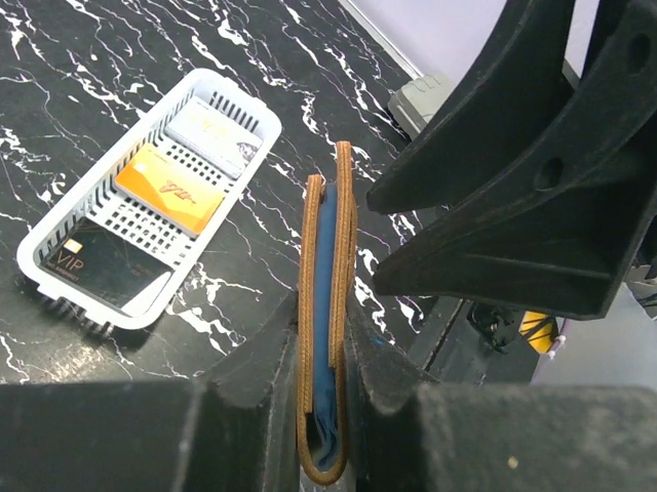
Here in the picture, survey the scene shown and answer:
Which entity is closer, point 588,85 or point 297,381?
point 297,381

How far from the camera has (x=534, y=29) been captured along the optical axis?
145 millimetres

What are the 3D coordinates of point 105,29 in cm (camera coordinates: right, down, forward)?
(-23.6, -22.9, 46.5)

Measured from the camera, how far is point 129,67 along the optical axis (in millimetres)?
460

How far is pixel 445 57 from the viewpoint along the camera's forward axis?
0.758m

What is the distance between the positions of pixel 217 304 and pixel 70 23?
327 mm

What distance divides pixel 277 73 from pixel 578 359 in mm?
565

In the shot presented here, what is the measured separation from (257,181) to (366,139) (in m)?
0.187

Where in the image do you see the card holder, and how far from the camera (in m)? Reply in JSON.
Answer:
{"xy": [326, 256], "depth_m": 0.106}

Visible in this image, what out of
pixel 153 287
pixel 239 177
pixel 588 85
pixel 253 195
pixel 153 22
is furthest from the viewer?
pixel 153 22

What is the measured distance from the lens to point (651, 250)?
141mm

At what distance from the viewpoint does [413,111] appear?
0.608m

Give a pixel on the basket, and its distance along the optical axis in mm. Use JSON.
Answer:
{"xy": [44, 256], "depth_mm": 336}

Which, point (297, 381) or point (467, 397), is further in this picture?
point (297, 381)

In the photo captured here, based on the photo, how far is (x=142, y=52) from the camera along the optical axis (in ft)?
1.561

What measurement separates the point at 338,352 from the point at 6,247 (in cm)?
34.5

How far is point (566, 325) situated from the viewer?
62.9 centimetres

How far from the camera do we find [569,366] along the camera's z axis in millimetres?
603

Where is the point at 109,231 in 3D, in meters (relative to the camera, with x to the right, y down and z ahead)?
(-0.187, -0.013, 0.376)
